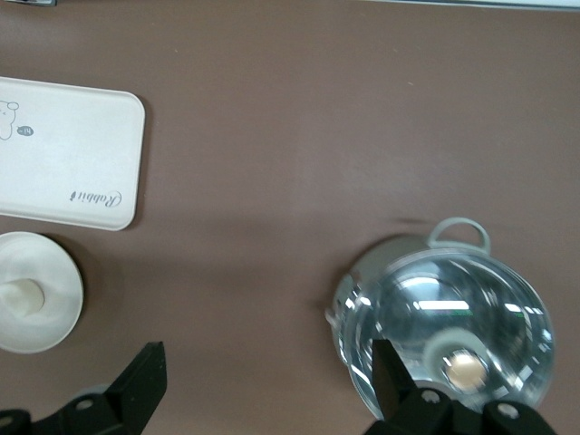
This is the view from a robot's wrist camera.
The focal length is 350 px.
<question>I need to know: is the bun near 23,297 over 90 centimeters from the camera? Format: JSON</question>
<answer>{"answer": false}</answer>
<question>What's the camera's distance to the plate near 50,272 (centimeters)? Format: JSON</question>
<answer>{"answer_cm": 57.3}</answer>
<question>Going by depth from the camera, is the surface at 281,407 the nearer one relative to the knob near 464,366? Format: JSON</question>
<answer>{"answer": false}</answer>
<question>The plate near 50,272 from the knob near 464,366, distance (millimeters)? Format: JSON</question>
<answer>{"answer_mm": 620}</answer>
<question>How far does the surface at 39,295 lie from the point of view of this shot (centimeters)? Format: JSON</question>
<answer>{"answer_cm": 57.1}</answer>
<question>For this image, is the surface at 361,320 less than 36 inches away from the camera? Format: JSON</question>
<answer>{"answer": true}</answer>
